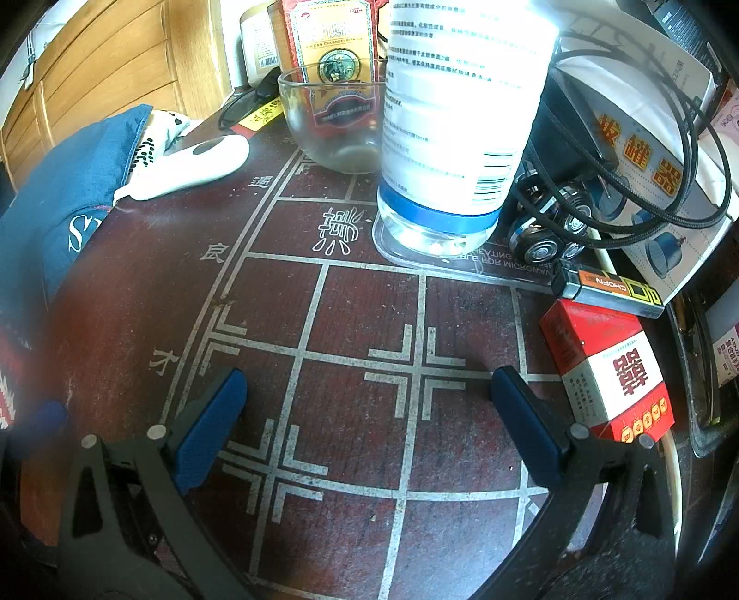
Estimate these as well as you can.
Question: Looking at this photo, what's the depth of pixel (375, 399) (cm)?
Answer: 12.6

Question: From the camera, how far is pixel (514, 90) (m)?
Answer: 0.079

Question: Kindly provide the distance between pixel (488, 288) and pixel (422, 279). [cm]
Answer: 4.1

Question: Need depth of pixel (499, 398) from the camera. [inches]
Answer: 4.1

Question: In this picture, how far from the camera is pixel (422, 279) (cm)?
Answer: 16.2

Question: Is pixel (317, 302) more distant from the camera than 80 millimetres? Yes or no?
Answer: yes

